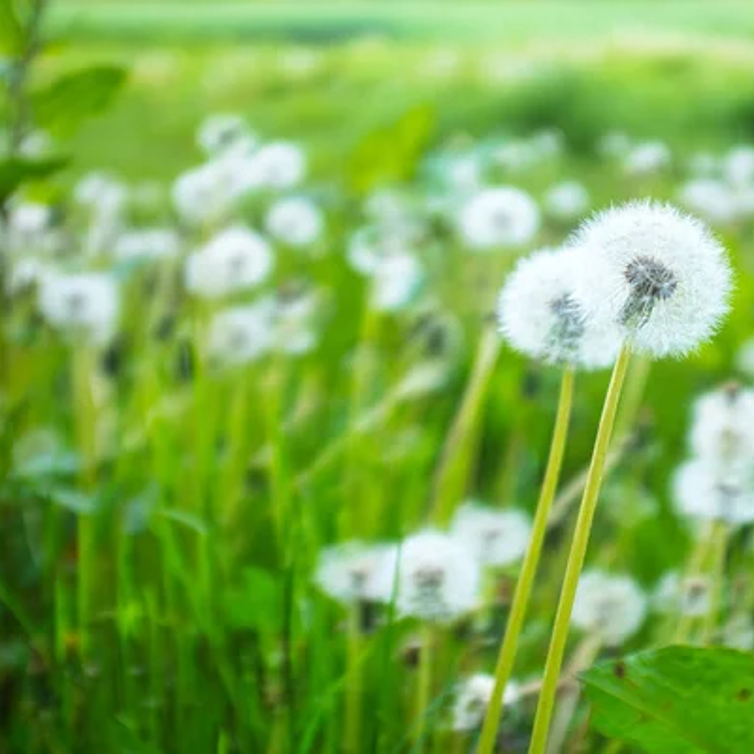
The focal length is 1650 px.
**Question:** Which is farther from the spot the photo was taken from, the dandelion seed at (653,278) or the green leaf at (76,97)?
**Answer:** the green leaf

**Question:** How wide is the green leaf at (76,97), so I know how far to open the claw? (Unit: millimeters)
**Answer:** roughly 21 mm

**Question:** Do you know how wide the dandelion seed at (653,278) is? (Unit: millimeters)
**Answer:** roughly 41 mm

